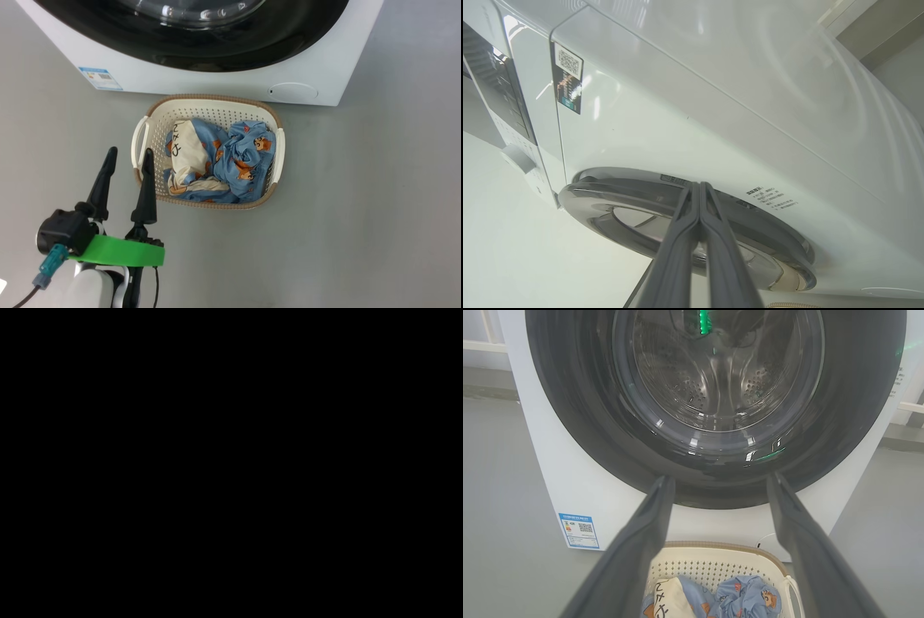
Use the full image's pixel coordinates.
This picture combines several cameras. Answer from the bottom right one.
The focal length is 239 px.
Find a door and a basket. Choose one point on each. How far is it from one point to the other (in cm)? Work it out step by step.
Door: at (562, 388), depth ≈ 31.9 cm
Basket: at (708, 559), depth ≈ 48.4 cm
Difference in the image plane ≈ 35.5 cm
Depth difference = 48.4 - 31.9 = 16.5 cm
Distance = sqrt(difference in the image plane^2 + depth difference^2) = sqrt(35.5^2 + 16.5^2) = 39.1 cm
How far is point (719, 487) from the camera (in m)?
0.419
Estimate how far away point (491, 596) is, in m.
0.444
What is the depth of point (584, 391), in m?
0.330
